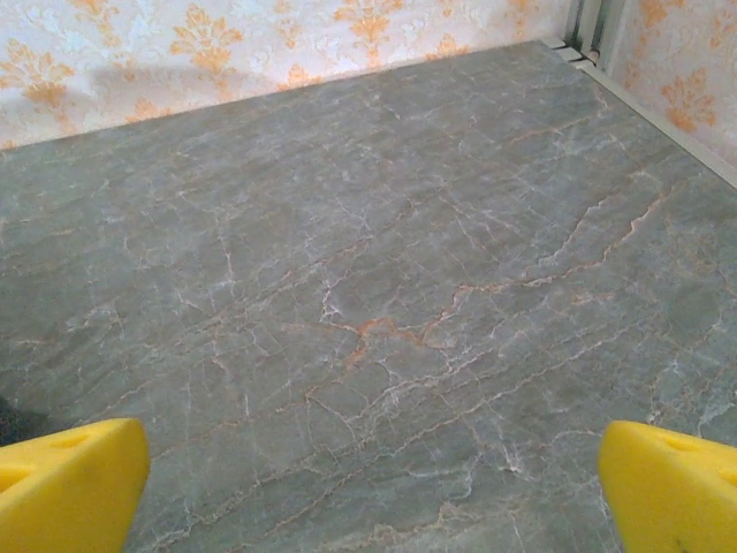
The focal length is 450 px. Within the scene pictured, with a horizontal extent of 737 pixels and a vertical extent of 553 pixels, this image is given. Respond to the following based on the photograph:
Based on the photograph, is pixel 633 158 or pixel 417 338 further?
pixel 633 158

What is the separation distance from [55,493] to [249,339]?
0.14 m

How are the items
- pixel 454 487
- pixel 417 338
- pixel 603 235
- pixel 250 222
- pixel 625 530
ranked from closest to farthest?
pixel 625 530 → pixel 454 487 → pixel 417 338 → pixel 603 235 → pixel 250 222

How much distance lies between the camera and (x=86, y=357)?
21.2 cm

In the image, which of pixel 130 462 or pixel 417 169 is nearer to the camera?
pixel 130 462

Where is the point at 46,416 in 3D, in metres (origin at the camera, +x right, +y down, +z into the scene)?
(-0.142, 0.062, 0.193)

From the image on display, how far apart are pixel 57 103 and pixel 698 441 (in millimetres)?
487

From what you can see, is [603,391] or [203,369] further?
[203,369]

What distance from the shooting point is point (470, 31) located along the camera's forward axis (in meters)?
0.42

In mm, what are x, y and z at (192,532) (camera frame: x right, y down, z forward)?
(-63, 91, 155)

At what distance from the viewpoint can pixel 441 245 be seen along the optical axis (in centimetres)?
23.5

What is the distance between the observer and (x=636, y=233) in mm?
225

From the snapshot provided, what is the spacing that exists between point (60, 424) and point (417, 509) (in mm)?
154

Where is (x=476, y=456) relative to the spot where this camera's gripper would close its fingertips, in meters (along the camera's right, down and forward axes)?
(0.037, 0.031, 0.069)

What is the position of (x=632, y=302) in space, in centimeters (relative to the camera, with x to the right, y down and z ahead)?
(11.5, 1.3, 19.8)

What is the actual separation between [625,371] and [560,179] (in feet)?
0.41

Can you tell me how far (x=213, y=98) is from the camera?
1.340 ft

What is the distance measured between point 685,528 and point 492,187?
213mm

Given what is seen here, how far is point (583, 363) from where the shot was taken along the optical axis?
0.18 metres

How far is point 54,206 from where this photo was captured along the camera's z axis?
301mm

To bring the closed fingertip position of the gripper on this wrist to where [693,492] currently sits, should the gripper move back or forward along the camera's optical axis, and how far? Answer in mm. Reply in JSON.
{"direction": "back", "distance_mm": 25}

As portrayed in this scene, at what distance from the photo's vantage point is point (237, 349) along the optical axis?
20.6 cm

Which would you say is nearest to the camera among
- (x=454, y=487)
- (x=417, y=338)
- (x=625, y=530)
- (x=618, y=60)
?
(x=625, y=530)

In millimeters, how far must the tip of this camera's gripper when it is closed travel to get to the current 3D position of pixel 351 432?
85

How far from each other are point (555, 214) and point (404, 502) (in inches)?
6.50

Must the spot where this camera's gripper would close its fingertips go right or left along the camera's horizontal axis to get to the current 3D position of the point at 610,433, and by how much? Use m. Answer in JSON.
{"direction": "right", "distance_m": 0.048}

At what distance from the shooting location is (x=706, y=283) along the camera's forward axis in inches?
7.86
